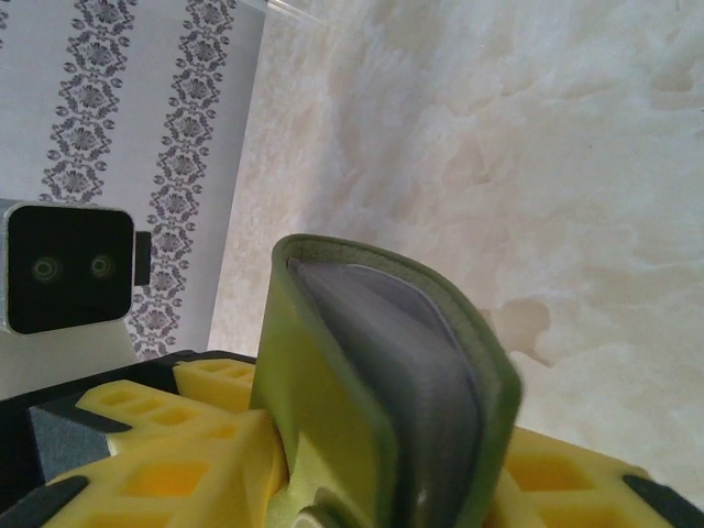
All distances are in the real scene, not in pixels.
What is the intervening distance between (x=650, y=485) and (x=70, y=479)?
84mm

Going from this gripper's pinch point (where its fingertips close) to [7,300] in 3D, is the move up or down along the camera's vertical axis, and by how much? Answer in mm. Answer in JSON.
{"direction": "up", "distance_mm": 25}

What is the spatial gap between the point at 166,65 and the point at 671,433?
2.367 feet

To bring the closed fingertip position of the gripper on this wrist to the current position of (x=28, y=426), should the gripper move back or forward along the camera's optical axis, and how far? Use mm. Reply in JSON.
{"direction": "forward", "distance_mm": 28}

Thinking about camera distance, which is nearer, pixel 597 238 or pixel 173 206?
pixel 597 238

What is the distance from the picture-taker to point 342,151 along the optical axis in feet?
1.18

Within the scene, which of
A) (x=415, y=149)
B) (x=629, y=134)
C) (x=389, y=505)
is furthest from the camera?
(x=415, y=149)

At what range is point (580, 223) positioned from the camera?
17.3 centimetres

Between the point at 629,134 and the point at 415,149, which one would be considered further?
the point at 415,149

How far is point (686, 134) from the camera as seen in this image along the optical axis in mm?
145

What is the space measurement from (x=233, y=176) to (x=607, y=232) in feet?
2.04

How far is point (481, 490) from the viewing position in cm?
6.2

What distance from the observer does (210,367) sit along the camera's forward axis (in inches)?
6.08

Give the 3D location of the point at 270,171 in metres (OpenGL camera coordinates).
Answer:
(-0.097, 0.115, -0.510)

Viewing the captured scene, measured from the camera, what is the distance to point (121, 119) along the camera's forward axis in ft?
2.01

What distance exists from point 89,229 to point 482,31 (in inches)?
8.64

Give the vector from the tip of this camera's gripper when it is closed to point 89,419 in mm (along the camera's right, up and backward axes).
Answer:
(-66, -2, -13)

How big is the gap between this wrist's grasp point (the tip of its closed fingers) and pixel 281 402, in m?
0.02

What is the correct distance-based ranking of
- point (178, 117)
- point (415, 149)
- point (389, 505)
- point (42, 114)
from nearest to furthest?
point (389, 505)
point (415, 149)
point (42, 114)
point (178, 117)

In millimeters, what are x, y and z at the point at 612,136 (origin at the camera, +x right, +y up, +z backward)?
(101, 51, -167)

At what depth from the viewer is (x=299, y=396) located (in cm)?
9.2

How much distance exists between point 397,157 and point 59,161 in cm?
52.0

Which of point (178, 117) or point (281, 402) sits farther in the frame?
point (178, 117)

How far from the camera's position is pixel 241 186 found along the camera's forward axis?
60.7 centimetres

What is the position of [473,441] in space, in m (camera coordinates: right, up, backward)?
(0.018, -0.026, -0.066)

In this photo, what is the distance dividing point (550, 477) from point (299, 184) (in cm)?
38.6

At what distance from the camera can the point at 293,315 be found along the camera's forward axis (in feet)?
0.31
